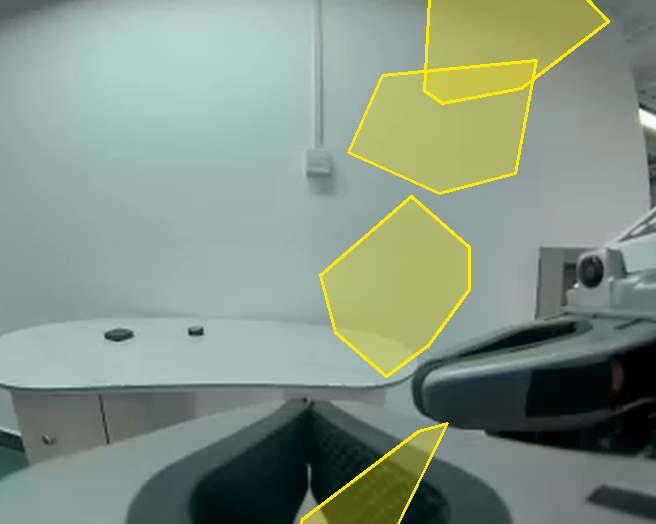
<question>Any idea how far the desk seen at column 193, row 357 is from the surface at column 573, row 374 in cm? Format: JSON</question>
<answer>{"result_cm": 84.2}</answer>
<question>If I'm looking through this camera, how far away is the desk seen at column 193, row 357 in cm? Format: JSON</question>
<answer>{"result_cm": 78.2}</answer>
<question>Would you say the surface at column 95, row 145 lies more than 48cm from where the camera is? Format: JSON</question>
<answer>{"result": true}</answer>
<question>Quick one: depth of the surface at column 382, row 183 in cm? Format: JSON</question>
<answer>{"result_cm": 121.7}</answer>
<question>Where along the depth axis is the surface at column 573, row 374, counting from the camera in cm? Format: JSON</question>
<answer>{"result_cm": 9.6}</answer>
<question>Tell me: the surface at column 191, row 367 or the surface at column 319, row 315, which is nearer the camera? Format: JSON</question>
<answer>{"result": "surface at column 191, row 367"}</answer>
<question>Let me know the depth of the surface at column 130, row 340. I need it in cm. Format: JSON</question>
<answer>{"result_cm": 84.8}</answer>
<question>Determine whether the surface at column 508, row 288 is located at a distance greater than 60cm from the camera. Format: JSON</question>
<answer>{"result": true}</answer>
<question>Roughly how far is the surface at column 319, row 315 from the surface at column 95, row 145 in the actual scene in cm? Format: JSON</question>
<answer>{"result_cm": 115.9}</answer>
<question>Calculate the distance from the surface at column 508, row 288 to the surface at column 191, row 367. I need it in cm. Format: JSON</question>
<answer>{"result_cm": 128.3}</answer>
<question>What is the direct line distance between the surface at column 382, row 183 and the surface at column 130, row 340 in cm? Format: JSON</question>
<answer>{"result_cm": 104.6}</answer>
